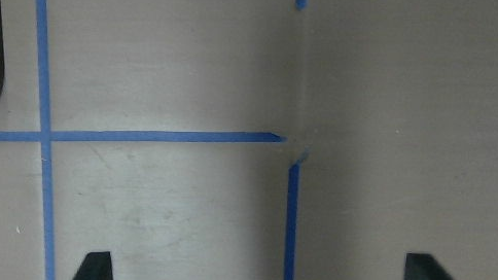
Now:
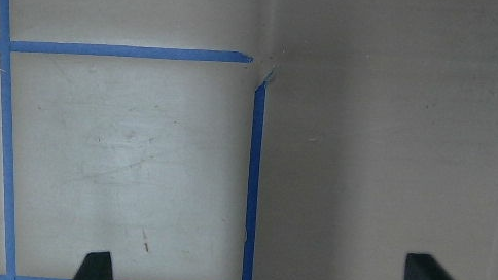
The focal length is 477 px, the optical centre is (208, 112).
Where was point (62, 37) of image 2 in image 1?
[100, 126]
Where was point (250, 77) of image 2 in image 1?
[284, 156]
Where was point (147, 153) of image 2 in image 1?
[185, 233]
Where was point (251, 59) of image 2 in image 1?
[284, 139]
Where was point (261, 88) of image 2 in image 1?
[295, 166]
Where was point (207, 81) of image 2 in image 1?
[241, 162]
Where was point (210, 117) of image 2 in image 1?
[245, 196]
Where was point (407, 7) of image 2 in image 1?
[431, 85]
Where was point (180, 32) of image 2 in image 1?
[214, 116]
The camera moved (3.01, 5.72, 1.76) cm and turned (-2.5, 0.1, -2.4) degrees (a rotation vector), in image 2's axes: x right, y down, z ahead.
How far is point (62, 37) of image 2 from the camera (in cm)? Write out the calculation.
Same point in image 1: (100, 126)
Lens distortion: small
Without the rotation = (100, 126) rotated by (2.5, -0.1, 2.4) degrees = (99, 101)
Disparity in y = 101 - 37 = 64 px
Pixels from centre = 101 - 112 = -11 px
Depth = (focal length * move down - pixels from centre * move ahead) / disparity = (477 * 5.72 - (-11) * 1.76) / 64 = (2728.44 - (-19.36)) / 64 = 2747.8 / 64 = 42.9 cm
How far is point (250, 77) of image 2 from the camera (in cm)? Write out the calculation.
Same point in image 1: (284, 156)
Lens distortion: small
Without the rotation = (284, 156) rotated by (2.5, -0.1, 2.4) degrees = (281, 138)
Disparity in y = 138 - 77 = 61 px
Pixels from centre = 138 - 112 = 26 px
Depth = (focal length * move down - pixels from centre * move ahead) / disparity = (477 * 5.72 - 26 * 1.76) / 61 = (2728.44 - 45.76) / 61 = 2682.68 / 61 = 44.0 cm
